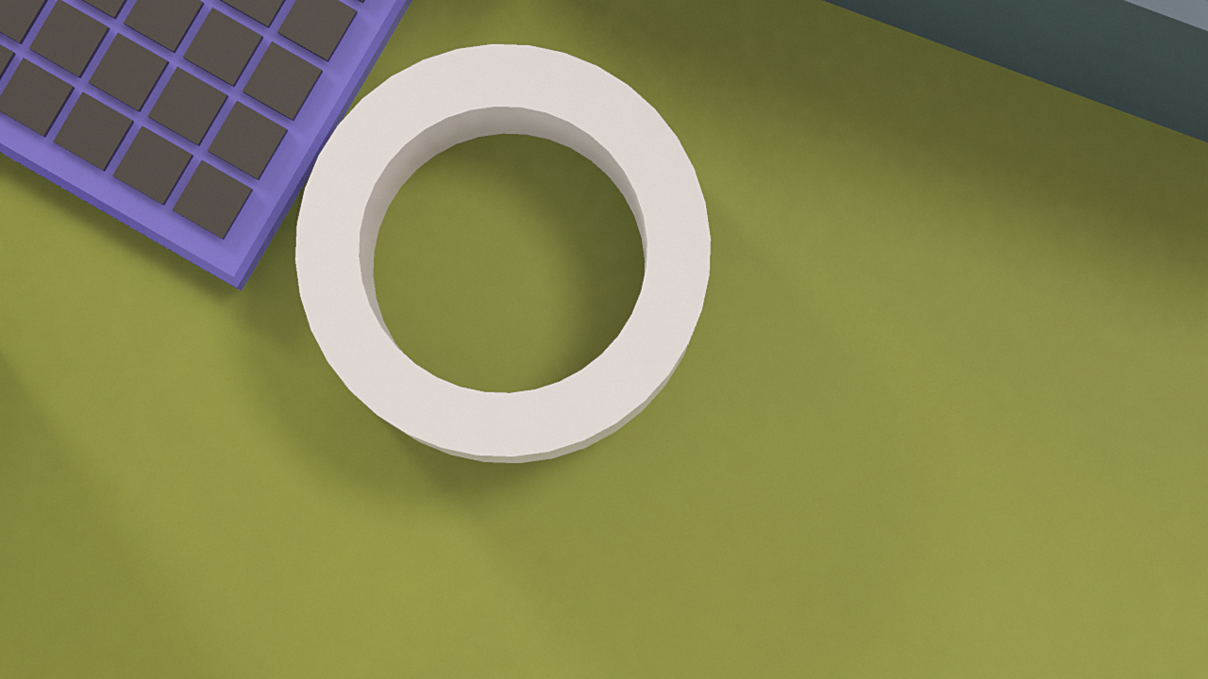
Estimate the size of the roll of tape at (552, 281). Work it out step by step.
Physical size ≈ 10.9 cm
Edge pixels: (328, 141), (680, 361)
Apparent size = √((680 - 328)² + (361 - 141)²) = 415 px
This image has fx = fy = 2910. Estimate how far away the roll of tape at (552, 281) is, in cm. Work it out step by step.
Depth = focal length × physical size / apparent size = 2910 × 10.9 / 415 = 76.4 cm
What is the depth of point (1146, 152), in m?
0.816
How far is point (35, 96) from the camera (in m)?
0.800
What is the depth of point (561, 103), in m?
0.768
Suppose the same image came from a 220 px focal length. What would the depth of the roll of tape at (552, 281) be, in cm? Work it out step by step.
Depth = focal length × physical size / apparent size = 220 × 10.9 / 415 = 5.8 cm
